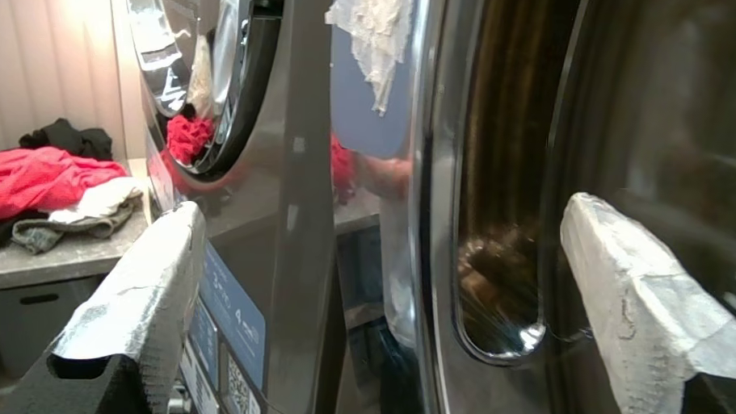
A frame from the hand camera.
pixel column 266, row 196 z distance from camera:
0.39 m
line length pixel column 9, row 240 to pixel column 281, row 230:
1.16 m
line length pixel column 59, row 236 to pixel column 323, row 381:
1.07 m
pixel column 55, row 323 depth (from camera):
1.24 m
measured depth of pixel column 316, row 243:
0.38 m
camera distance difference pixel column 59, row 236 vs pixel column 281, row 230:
0.85 m
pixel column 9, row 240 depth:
1.23 m
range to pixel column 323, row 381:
0.44 m
